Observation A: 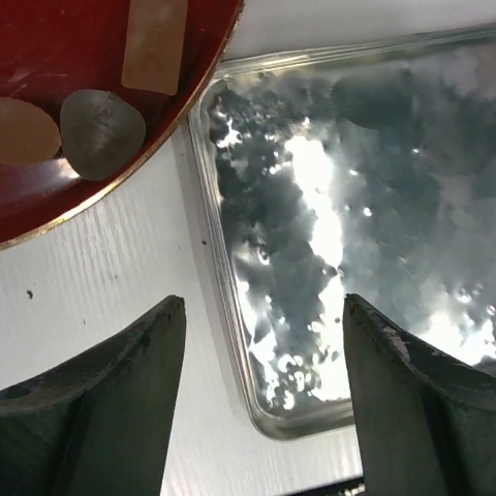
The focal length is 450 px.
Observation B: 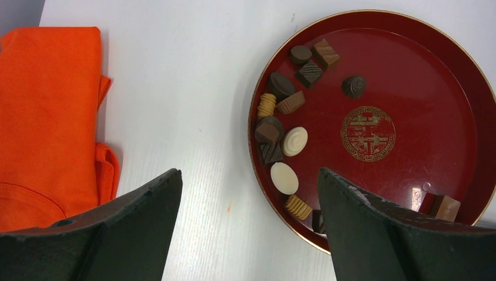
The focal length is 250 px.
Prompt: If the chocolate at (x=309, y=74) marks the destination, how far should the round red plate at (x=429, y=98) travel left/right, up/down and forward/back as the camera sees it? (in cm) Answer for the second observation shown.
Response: 15.9 centimetres left / 2.6 centimetres up / 1.4 centimetres back.

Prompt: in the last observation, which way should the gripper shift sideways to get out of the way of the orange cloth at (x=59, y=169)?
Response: Right.

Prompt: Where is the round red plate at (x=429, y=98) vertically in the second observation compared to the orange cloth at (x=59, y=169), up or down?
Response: Up.

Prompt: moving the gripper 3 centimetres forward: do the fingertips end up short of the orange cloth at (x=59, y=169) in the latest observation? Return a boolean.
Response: True

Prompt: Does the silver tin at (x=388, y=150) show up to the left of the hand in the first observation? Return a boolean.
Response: False

